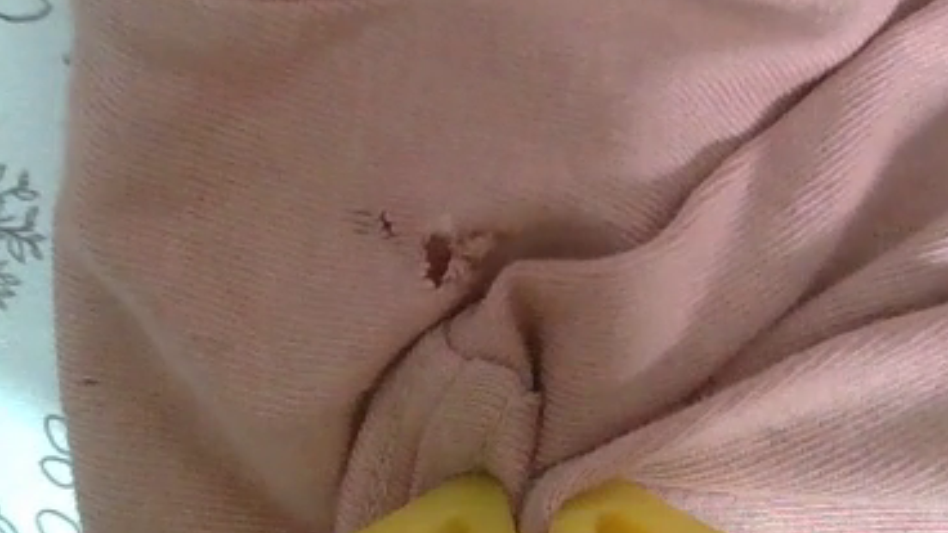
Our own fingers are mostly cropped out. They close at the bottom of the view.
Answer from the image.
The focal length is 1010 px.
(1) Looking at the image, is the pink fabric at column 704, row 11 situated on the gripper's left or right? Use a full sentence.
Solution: Relative to the end effector, the pink fabric at column 704, row 11 falls on the right.
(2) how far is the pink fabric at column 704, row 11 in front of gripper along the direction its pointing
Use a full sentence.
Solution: Projected onto the approach axis, the distance from the fingertips to the pink fabric at column 704, row 11 comes to 29 millimeters.
